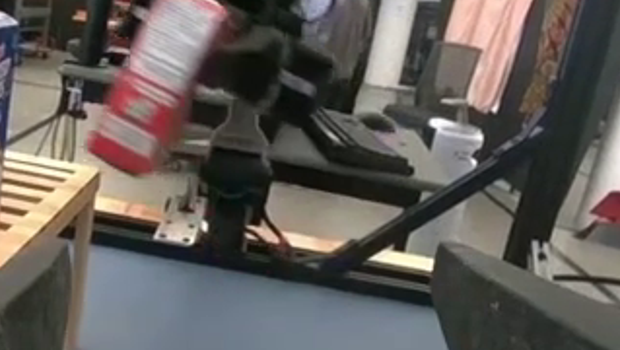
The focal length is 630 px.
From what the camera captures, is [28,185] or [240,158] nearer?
[28,185]

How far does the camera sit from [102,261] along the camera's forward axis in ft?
2.323

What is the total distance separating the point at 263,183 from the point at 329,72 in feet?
0.912

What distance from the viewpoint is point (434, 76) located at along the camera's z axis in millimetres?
5401

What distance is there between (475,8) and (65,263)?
18.547 ft

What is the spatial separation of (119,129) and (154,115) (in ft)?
0.077

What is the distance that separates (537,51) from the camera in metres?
5.070

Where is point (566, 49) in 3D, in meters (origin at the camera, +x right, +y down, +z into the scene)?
(0.277, -0.139, 0.748)

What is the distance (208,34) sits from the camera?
385mm

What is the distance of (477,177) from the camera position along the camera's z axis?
77.2cm

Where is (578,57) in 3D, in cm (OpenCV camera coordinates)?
(28.7, -12.9, 74.3)

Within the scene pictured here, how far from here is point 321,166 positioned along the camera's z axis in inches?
46.05

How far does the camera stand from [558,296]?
9.1 centimetres

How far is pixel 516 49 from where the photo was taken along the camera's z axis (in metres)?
5.167

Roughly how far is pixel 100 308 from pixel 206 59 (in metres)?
0.325

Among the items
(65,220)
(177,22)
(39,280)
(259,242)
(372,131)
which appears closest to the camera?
(39,280)

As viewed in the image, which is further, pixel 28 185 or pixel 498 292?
pixel 28 185

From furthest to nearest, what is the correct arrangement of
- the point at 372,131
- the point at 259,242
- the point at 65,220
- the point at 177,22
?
the point at 372,131 → the point at 259,242 → the point at 65,220 → the point at 177,22

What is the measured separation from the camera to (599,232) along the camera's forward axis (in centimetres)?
421.4

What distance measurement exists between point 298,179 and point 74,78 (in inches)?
18.84

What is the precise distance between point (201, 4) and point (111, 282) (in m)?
0.389

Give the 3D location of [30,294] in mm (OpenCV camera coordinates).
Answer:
(-38, 16, 81)

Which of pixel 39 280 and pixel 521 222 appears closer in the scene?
pixel 39 280
